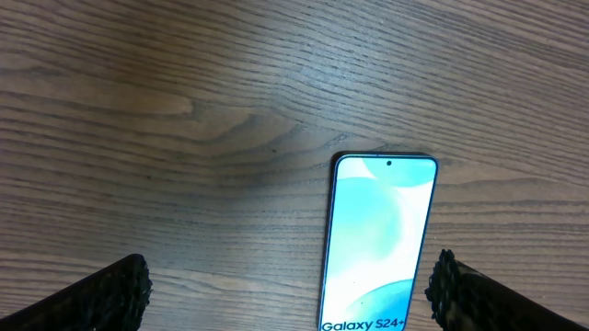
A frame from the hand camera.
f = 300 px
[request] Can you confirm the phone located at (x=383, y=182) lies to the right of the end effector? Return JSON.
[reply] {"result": true}
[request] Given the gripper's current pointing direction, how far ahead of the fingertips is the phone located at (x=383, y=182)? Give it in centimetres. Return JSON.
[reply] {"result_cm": 11.0}
